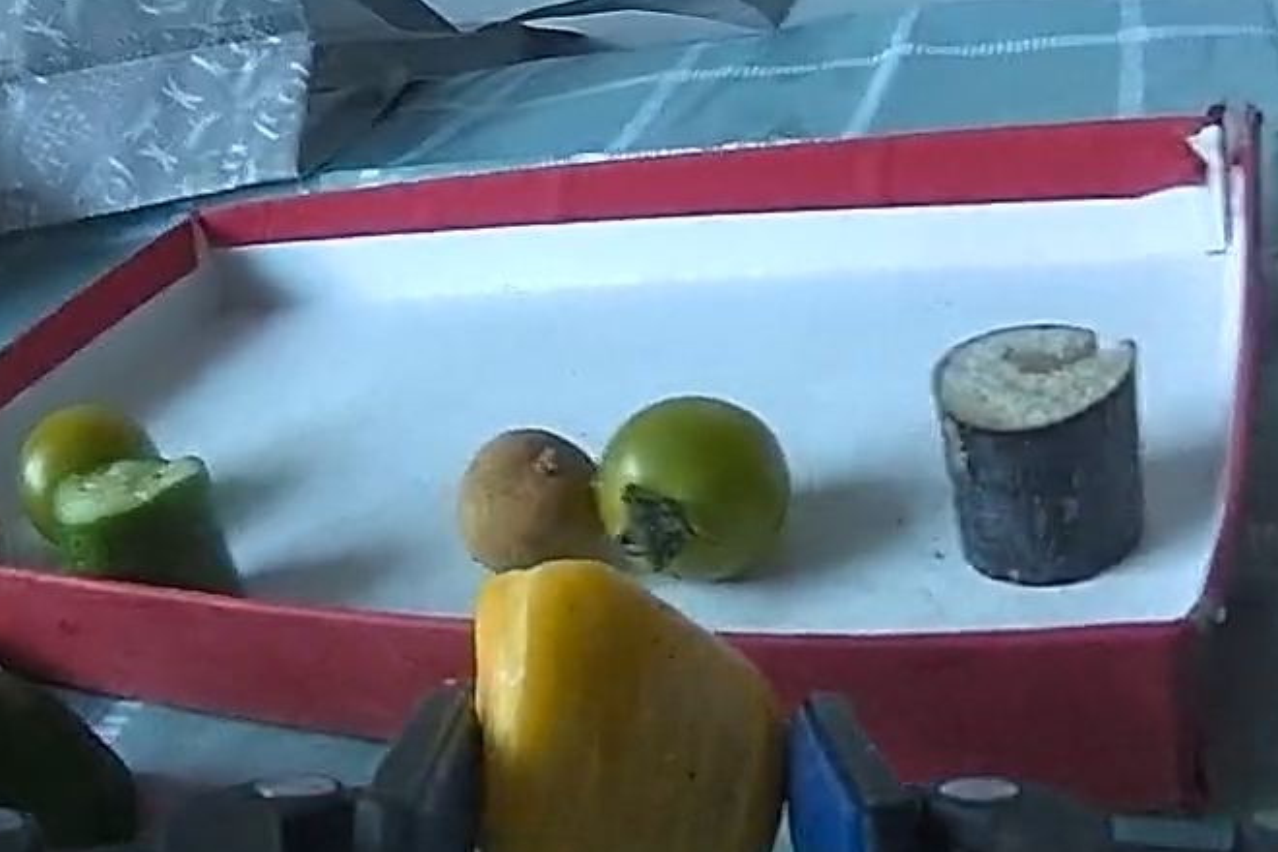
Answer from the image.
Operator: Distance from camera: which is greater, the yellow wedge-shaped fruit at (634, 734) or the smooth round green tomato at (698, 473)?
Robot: the smooth round green tomato
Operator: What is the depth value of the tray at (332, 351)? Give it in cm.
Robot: about 39.8 cm
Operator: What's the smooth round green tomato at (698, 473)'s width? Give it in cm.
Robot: about 3.4 cm
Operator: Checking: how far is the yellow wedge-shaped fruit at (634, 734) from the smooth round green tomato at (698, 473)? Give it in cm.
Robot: about 12.8 cm
